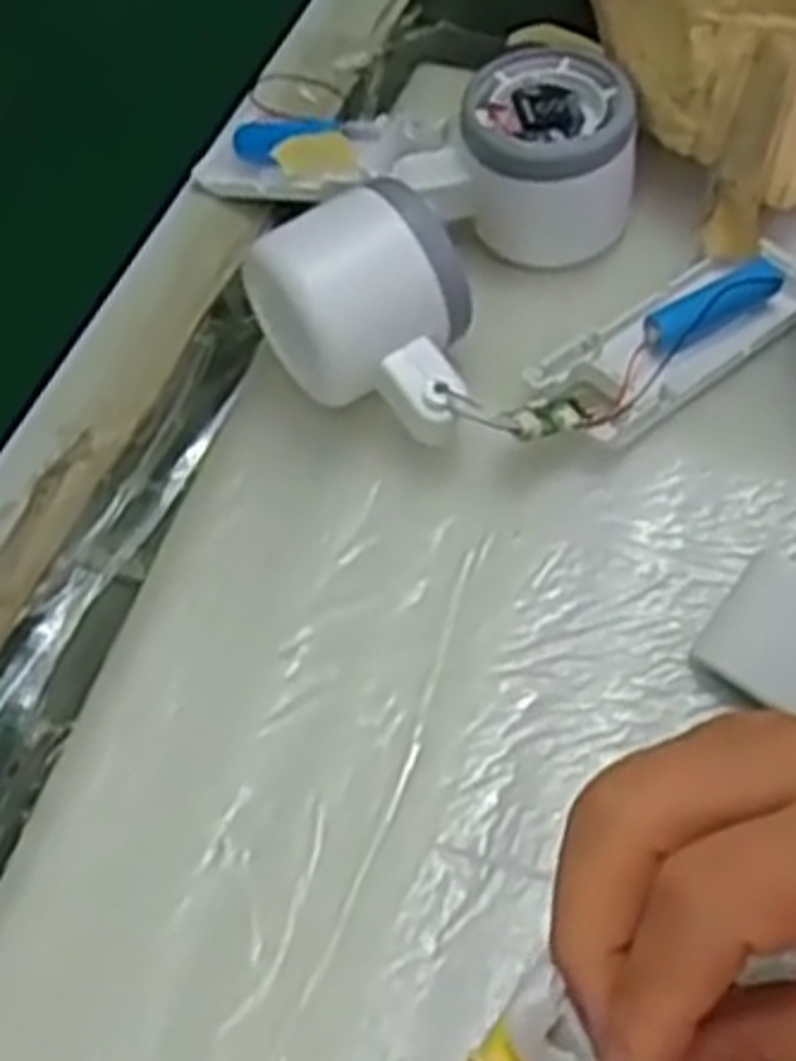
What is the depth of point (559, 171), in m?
0.468
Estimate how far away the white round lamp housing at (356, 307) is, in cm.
44.8
